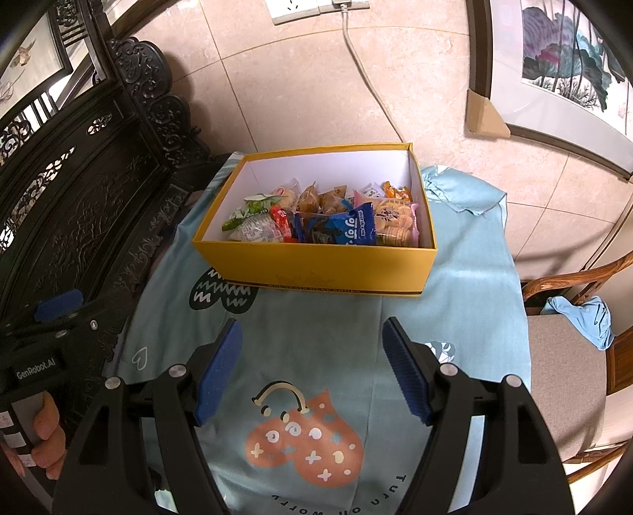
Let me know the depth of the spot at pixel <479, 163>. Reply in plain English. The spot at pixel <479, 163> has a depth from the camera of 432mm.
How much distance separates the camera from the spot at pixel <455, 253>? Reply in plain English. The camera sees the spot at pixel <455, 253> at a depth of 360mm.
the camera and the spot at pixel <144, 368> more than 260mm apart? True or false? true
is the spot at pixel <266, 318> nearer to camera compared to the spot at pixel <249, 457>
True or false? false
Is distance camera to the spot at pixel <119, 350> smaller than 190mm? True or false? false
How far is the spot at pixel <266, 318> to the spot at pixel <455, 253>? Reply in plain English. The direct distance between the spot at pixel <266, 318> and the spot at pixel <455, 253> works out to 330mm.
